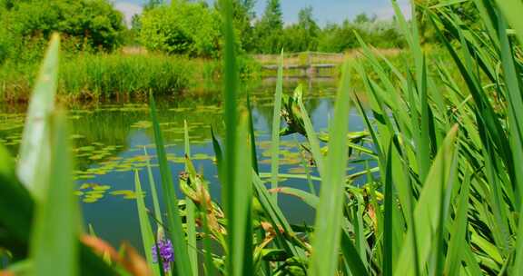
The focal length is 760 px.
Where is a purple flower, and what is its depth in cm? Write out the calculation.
Pixel: (163, 253)
Edge pixels: (161, 240), (167, 271)
Size in pixels = √((167 - 161)² + (271 - 240)²) = 32 px
True size ≈ 6.0 cm
Distance = focal length · true size / size in pixels = 760 · 6.0 / 32 = 142.5 cm
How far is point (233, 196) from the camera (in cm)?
141.7
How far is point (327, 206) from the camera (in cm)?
141.8
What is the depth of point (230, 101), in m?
1.42
